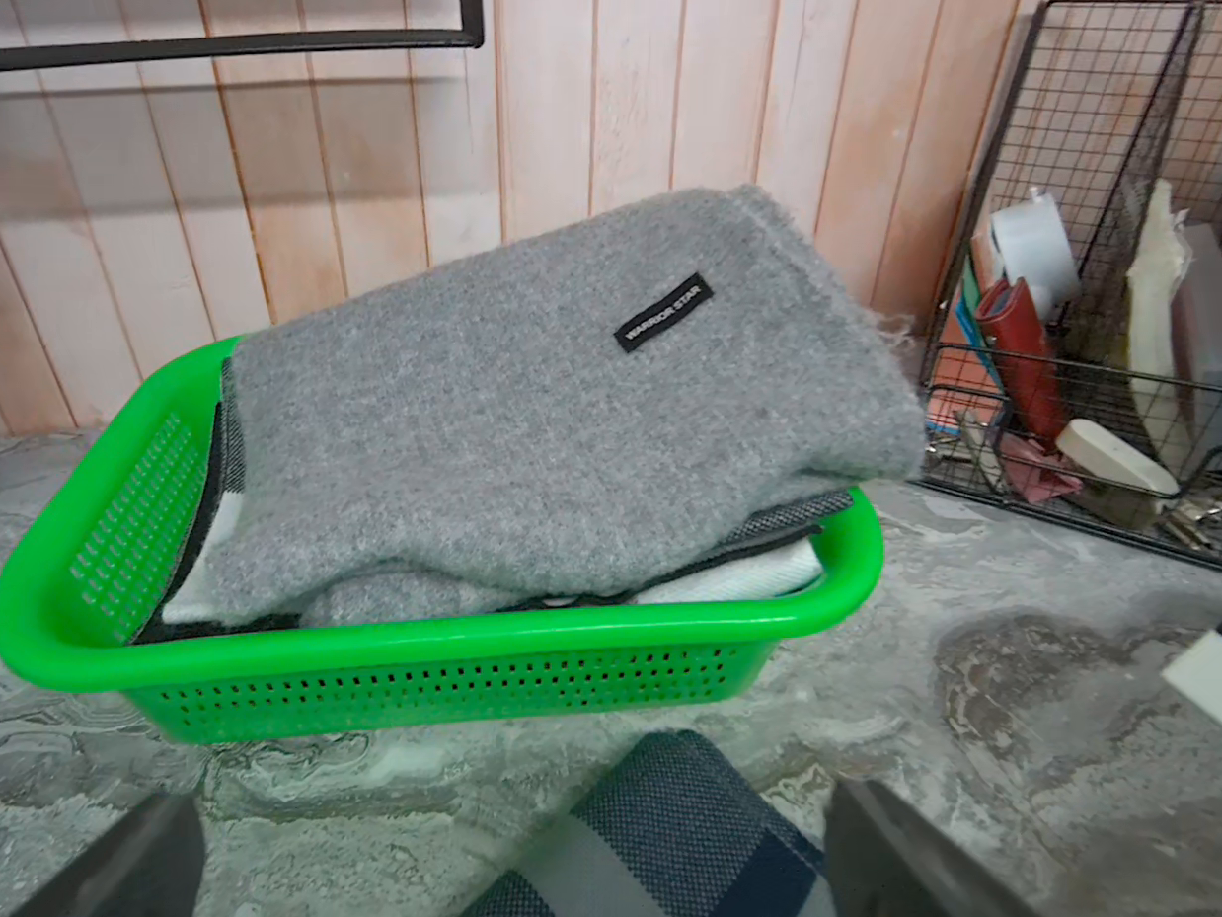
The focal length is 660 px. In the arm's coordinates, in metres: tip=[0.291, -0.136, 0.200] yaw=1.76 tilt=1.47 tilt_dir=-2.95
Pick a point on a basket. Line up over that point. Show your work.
Basket: at (92, 564)
Spot straight below the gripper: below the picture
Gap right in the picture ≈ -0.201 m
Gap up in the picture ≈ 0.175 m
Picture right, in the arm's axes = (cos(yaw), sin(yaw)) = (cos(1.76), sin(1.76)) = (-0.188, 0.982)
Picture up, in the arm's axes = (-sin(yaw), cos(yaw)) = (-0.982, -0.188)
Move = gap right × picture right + gap up × picture up = -0.201 × (-0.188, 0.982) + 0.175 × (-0.982, -0.188) = (-0.134, -0.230) m
New position = tip + move = (0.291, -0.136) + (-0.134, -0.230) = (0.157, -0.366) m
Length of the move = √((-0.134)² + (-0.230)²) = 0.266 m
Lined up to begin with (within 0.02 m)? 0.266 ≥ 0.02, so no
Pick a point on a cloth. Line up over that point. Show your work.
Cloth: at (506, 428)
Spot straight below the gripper: below the picture
Gap right in the picture ≈ -0.007 m
Gap up in the picture ≈ 0.204 m
Picture right, in the arm's axes = (cos(yaw), sin(yaw)) = (cos(1.76), sin(1.76)) = (-0.188, 0.982)
Picture up, in the arm's axes = (-sin(yaw), cos(yaw)) = (-0.982, -0.188)
Move = gap right × picture right + gap up × picture up = -0.007 × (-0.188, 0.982) + 0.204 × (-0.982, -0.188) = (-0.199, -0.045) m
New position = tip + move = (0.291, -0.136) + (-0.199, -0.045) = (0.092, -0.181) m
Length of the move = √((-0.199)² + (-0.045)²) = 0.204 m
Lined up to begin with (within 0.02 m)? 0.204 ≥ 0.02, so no
